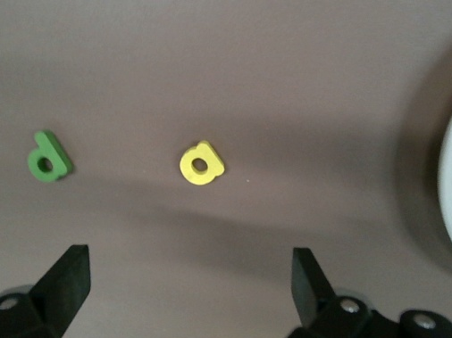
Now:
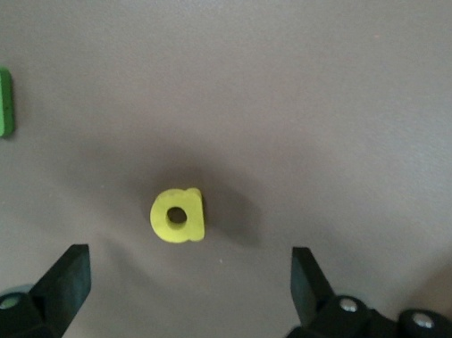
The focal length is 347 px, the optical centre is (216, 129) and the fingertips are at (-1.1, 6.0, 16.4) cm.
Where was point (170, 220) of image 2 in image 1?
[196, 169]
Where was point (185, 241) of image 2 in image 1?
[213, 178]
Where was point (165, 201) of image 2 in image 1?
[187, 158]
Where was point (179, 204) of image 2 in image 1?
[197, 156]
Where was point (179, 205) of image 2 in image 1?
[197, 156]
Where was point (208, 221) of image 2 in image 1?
[224, 158]
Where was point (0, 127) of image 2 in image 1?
[63, 167]
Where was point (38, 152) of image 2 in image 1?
[94, 171]
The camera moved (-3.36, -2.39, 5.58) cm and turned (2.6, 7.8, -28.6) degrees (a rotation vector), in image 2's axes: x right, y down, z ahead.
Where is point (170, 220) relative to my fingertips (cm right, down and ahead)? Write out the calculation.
Match in image 1: (196, 169)
Lens distortion: small
Corrected for the turn = (196, 169) rotated by (-2.6, -7.8, 28.6) degrees = (128, 159)
Disparity in y = 159 - 220 = -61 px
Pixels from centre = 159 - 129 = 30 px
Depth = (focal length × move down - pixels from centre × move ahead) / disparity = (347 × (-2.39) - 30 × 5.58) / (-61) = (-829.33 - 167.4) / (-61) = -996.73 / (-61) = 16.3 cm
Right of the camera = (x - centre x) × depth / focal length = (170 - 216) × 16.3 / 347 = -2.2 cm
Down from the camera = (y - centre y) × depth / focal length = (220 - 129) × 16.3 / 347 = 4.3 cm
From the fingertips = (right, down, depth) - fingertips = (-2.2, 4.3, 16.3) - (-1.1, 6.0, 16.4) = (-1.1, -1.7, -0.1) cm
If I closed now, would that point be between the fingertips? maybe
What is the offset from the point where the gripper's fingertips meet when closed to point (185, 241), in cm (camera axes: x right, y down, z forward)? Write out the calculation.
Match in image 1: (213, 178)
Lens distortion: small
Corrected for the turn = (213, 178) rotated by (-2.6, -7.8, 28.6) degrees = (140, 175)
Disparity in y = 175 - 241 = -66 px
Pixels from centre = 175 - 129 = 46 px
Depth = (focal length × move down - pixels from centre × move ahead) / disparity = (347 × (-2.39) - 46 × 5.58) / (-66) = (-829.33 - 256.68) / (-66) = -1086.01 / (-66) = 16.5 cm
Right of the camera = (x - centre x) × depth / focal length = (185 - 216) × 16.5 / 347 = -1.5 cm
Down from the camera = (y - centre y) × depth / focal length = (241 - 129) × 16.5 / 347 = 5.3 cm
From the fingertips = (right, down, depth) - fingertips = (-1.5, 5.3, 16.5) - (-1.1, 6.0, 16.4) = (-0.4, -0.7, 0.1) cm
If I closed now, would that point be between the fingertips? yes
